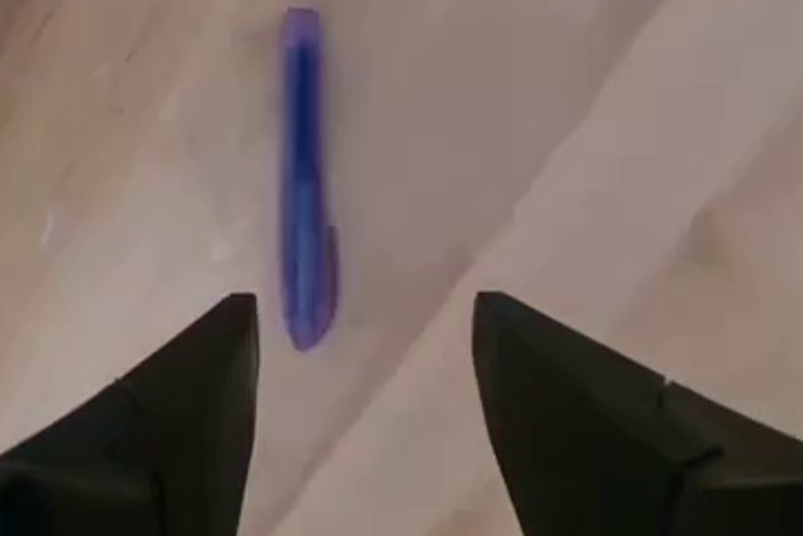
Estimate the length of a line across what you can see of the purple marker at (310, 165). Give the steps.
Real span ≈ 9.2 cm
Edges: (310, 7), (310, 348)
Span in pixels = 348 − 7 = 341 px
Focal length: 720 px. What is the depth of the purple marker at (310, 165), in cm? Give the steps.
Distance from the camera = focal length × real span ÷ span in pixels = 720 × 9.2 ÷ 341 = 19.4 cm
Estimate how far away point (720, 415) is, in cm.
6.8
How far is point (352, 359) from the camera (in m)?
0.20
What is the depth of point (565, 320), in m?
0.20
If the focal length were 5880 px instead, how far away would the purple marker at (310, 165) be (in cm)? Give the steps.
Distance from the camera = focal length × real span ÷ span in pixels = 5880 × 9.2 ÷ 341 = 158.6 cm
